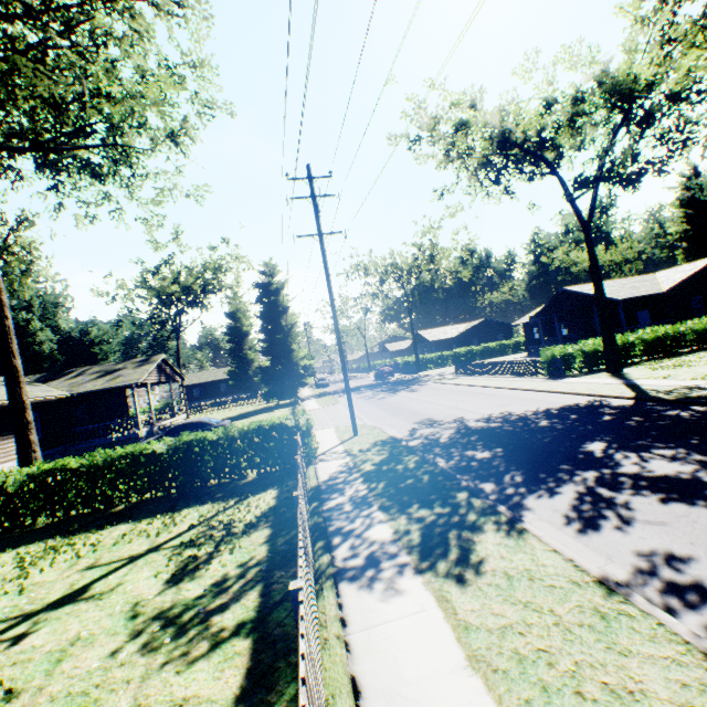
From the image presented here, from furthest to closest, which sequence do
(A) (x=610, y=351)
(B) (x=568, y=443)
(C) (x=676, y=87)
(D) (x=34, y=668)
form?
(A) (x=610, y=351), (C) (x=676, y=87), (B) (x=568, y=443), (D) (x=34, y=668)

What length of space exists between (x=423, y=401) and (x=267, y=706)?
19384 mm

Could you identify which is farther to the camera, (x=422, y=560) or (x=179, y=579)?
(x=179, y=579)

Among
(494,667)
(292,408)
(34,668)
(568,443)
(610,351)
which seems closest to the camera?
(494,667)

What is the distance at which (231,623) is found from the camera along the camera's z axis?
4.83 meters

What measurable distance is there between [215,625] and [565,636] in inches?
169

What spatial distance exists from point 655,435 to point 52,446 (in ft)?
102

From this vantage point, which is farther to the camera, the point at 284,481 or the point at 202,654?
the point at 284,481

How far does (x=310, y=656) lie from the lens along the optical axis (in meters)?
2.84

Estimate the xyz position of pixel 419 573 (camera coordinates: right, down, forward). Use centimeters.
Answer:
(93, 313, 502)

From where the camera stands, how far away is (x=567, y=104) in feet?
72.8

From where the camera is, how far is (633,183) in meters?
17.4

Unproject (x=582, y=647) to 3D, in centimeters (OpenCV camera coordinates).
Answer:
(222, 286, 343)

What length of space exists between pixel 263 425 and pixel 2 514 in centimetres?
777

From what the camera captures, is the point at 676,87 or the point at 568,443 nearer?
the point at 568,443

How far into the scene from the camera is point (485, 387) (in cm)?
2370

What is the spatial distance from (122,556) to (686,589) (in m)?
9.60

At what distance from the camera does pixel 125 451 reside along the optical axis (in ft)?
35.9

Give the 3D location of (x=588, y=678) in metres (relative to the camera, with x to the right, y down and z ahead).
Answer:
(2.08, 2.88, 3.12)

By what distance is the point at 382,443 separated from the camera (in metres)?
12.9

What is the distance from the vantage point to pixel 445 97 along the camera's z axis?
21.8 metres

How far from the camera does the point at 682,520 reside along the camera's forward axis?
17.5 feet

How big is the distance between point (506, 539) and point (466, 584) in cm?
125
